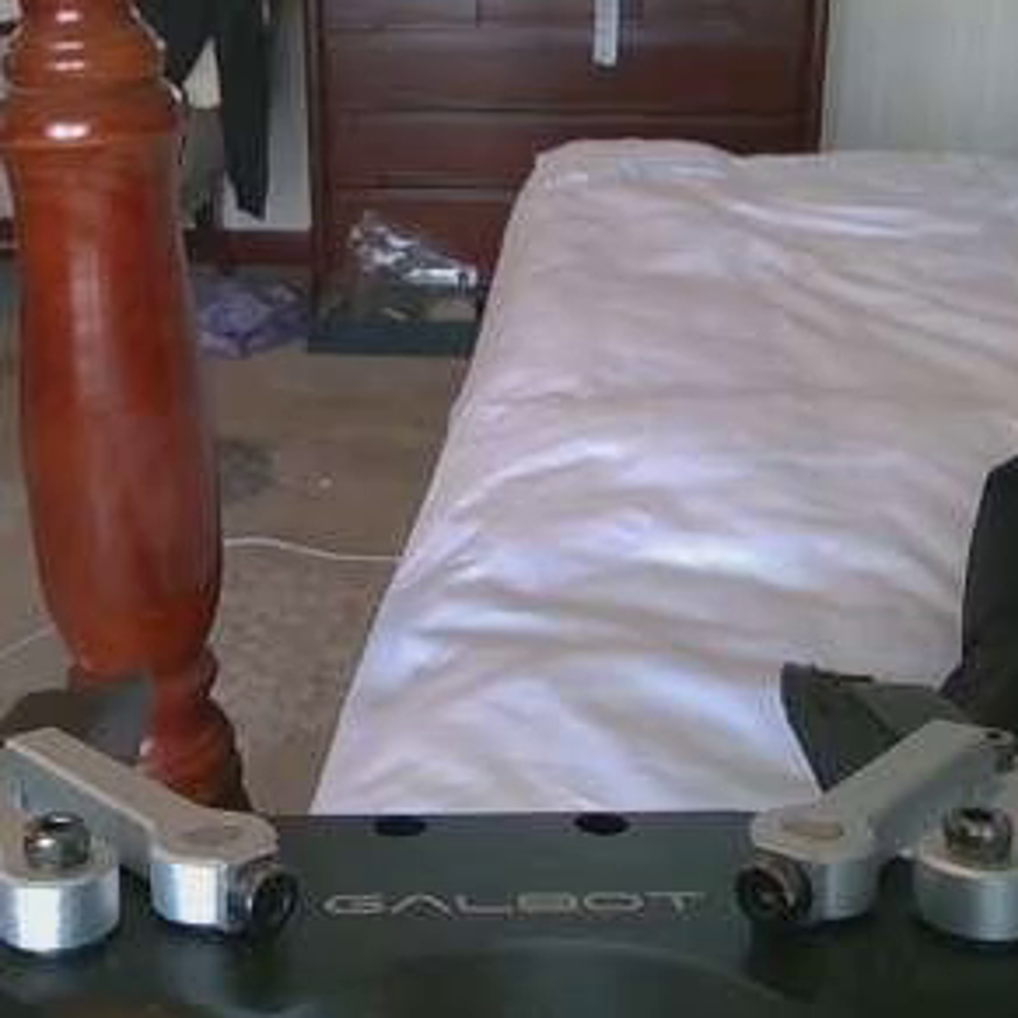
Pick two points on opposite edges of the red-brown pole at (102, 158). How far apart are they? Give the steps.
True size ≈ 7.5 cm
Opposite edges: (9, 168), (176, 151)
Size in pixels = √((176 - 9)² + (168 - 151)²) = 168 px
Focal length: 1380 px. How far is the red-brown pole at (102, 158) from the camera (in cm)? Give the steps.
Depth = focal length × true size / size in pixels = 1380 × 7.5 / 168 = 61.6 cm
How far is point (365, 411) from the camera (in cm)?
267.6
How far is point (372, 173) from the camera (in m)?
3.240
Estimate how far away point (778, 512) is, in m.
0.685
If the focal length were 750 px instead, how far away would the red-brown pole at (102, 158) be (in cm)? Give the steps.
Depth = focal length × true size / size in pixels = 750 × 7.5 / 168 = 33.5 cm
